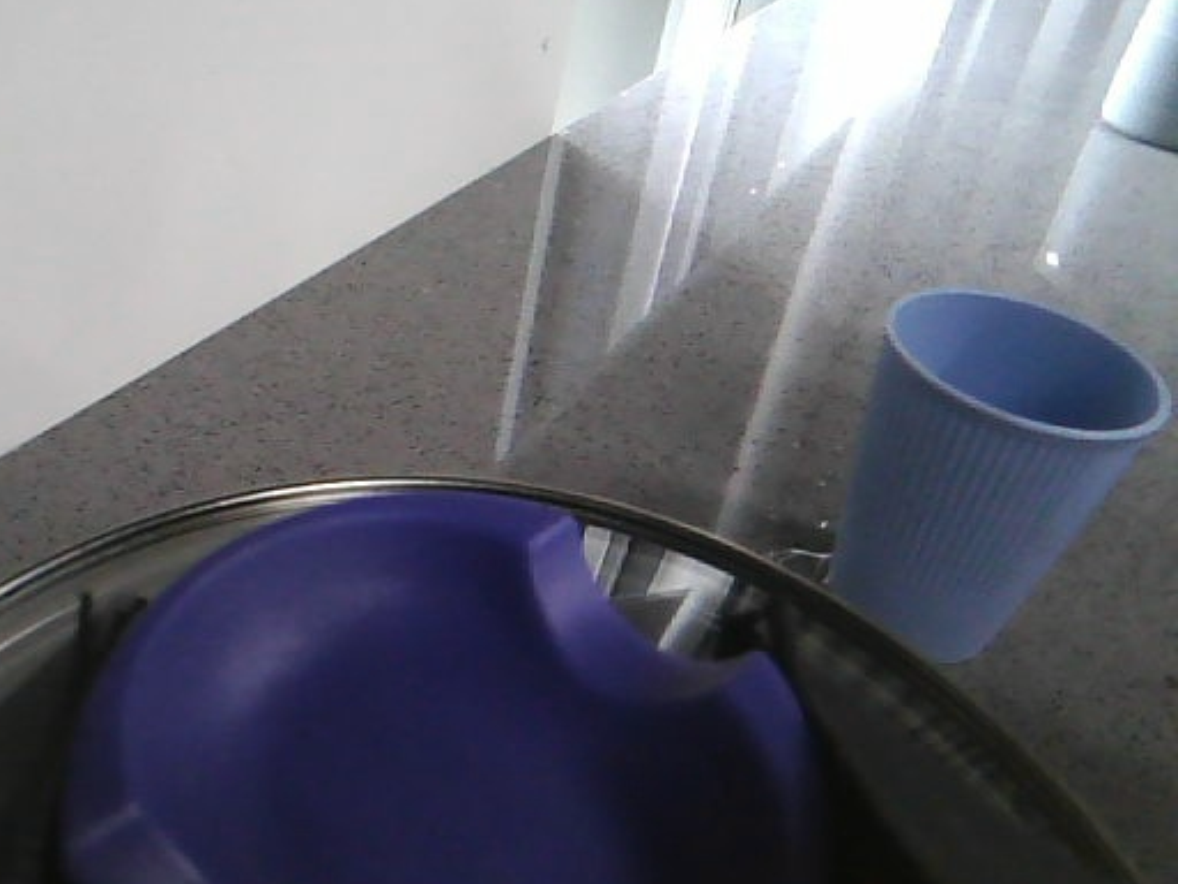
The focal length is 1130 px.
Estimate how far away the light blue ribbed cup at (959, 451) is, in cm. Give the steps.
Real span ≈ 7.3 cm
Endpoints: (872, 383), (1070, 539)
Span in pixels = sqrt((1070 - 872)^2 + (539 - 383)^2) = 252 px
Depth = focal length * real span / span in pixels = 1130 * 7.3 / 252 = 32.7 cm
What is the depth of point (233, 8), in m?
0.426
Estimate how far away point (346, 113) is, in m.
0.527
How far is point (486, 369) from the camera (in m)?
0.513
